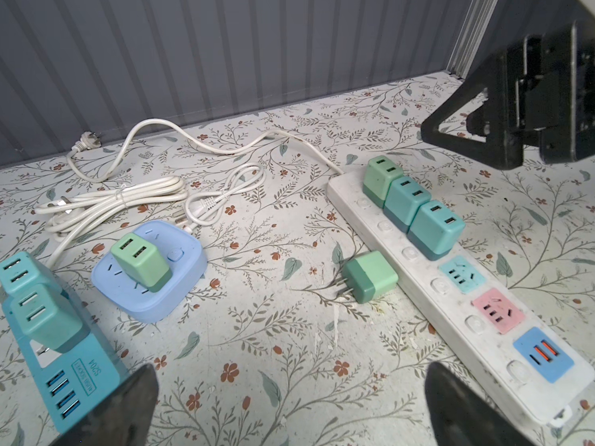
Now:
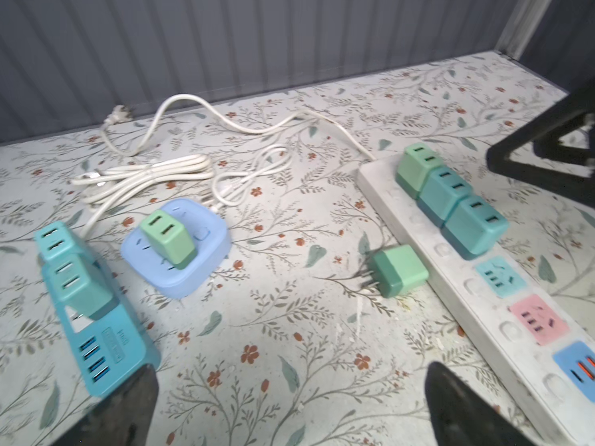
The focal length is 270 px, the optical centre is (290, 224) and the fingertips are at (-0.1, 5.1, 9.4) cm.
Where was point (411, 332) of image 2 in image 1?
[386, 334]
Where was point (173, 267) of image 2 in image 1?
[146, 290]
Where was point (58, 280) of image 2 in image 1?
[22, 312]
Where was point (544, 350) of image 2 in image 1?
[505, 339]
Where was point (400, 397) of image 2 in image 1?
[380, 399]
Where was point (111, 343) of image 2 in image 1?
[81, 375]
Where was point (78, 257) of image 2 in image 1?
[44, 287]
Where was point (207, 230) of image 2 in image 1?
[182, 251]
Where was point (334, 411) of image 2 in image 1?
[316, 420]
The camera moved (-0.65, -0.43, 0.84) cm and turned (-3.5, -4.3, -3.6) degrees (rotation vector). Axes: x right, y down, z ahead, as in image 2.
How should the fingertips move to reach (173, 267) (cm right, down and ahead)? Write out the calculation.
In image 1: (146, 290)
Lens distortion: small
With the camera's turn undone = (146, 290) rotated by (3.5, 4.3, 3.6) degrees = (169, 263)
Disparity in x = 169 - 173 = -4 px, too small to triangulate
Estimated depth ≈ 27.8 cm
Right of the camera ≈ -12.1 cm
Down from the camera ≈ 4.1 cm
From the fingertips = (right, down, depth) - fingertips = (-12.1, 4.1, 27.8) - (-0.1, 5.1, 9.4) = (-12.0, -1.0, 18.4) cm
Between the fingers? no
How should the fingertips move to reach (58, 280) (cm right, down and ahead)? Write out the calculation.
In image 1: (22, 312)
Lens distortion: small
With the camera's turn undone = (22, 312) rotated by (3.5, 4.3, 3.6) degrees = (59, 274)
Disparity in y = 274 - 280 = -6 px, too small to triangulate
Estimated depth ≈ 22.1 cm
Right of the camera ≈ -19.1 cm
Down from the camera ≈ 4.3 cm
From the fingertips = (right, down, depth) - fingertips = (-19.1, 4.3, 22.1) - (-0.1, 5.1, 9.4) = (-19.0, -0.8, 12.7) cm
Between the fingers? no
